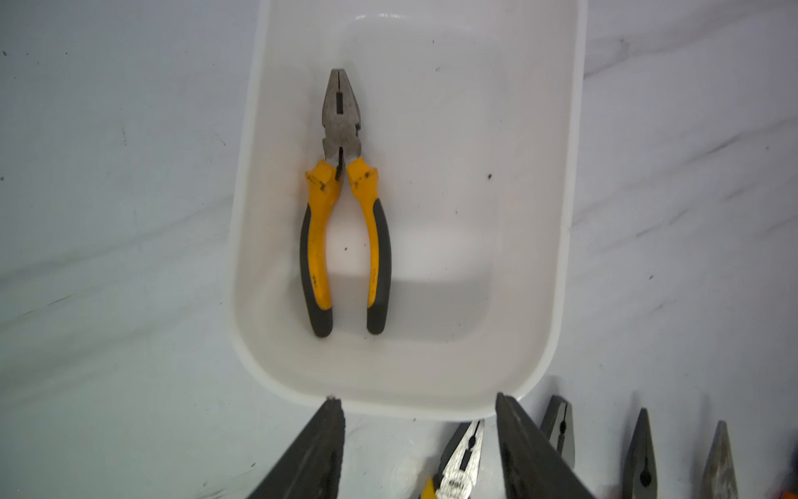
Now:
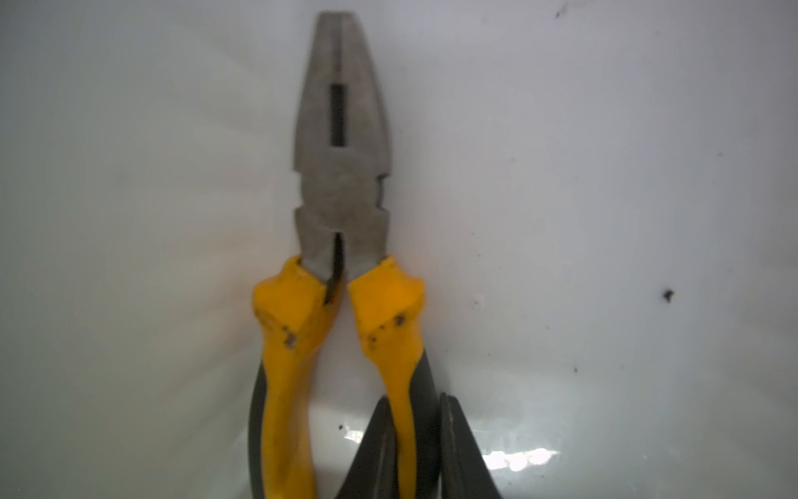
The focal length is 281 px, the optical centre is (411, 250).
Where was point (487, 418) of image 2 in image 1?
[417, 240]
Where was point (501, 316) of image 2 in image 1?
[420, 188]
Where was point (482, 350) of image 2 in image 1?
[413, 205]
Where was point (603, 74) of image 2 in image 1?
[453, 91]
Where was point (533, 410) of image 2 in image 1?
[438, 234]
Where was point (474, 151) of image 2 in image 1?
[406, 118]
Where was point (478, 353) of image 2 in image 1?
[411, 206]
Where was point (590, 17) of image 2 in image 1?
[446, 71]
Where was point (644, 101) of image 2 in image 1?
[469, 101]
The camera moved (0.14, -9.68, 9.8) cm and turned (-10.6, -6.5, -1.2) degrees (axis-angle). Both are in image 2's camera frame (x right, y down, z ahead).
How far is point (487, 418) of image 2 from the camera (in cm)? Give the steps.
In image 1: (417, 240)
Lens distortion: small, but non-square pixels can throw off triangulation
Estimated depth ≈ 9.6 cm
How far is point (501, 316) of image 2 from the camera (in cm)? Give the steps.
In image 1: (420, 188)
Lens distortion: small
With the camera's turn undone = (420, 188) rotated by (10.6, 6.5, 1.2) degrees = (456, 130)
Disparity in y = 130 − 316 = -186 px
Pixels from centre = 130 − 250 = -120 px
Depth = (focal length × move down − pixels from centre × move ahead) / disparity = (281 × (-9.68) − (-120) × 9.8) / (-186) = (-2720.08 − (-1176)) / (-186) = -1544.08 / (-186) = 8.3 cm
